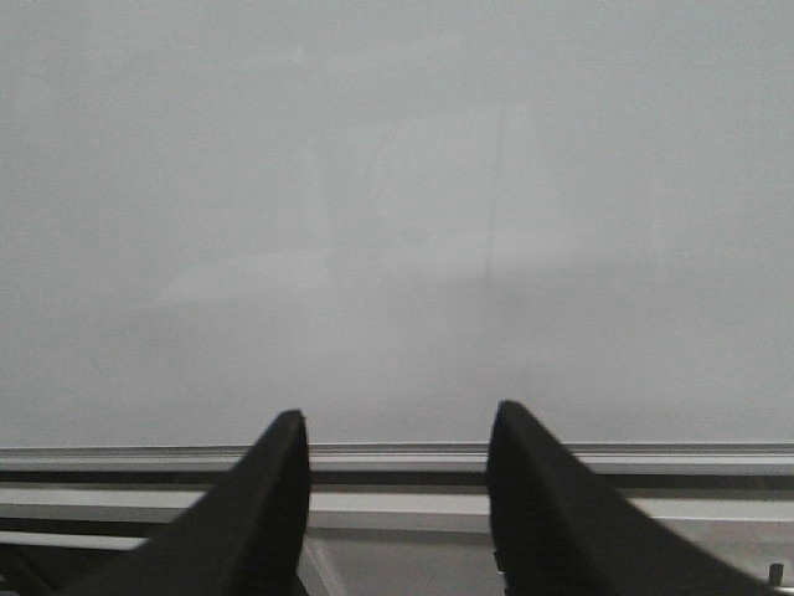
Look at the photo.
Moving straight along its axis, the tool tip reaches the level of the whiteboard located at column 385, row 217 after 17.8 cm.
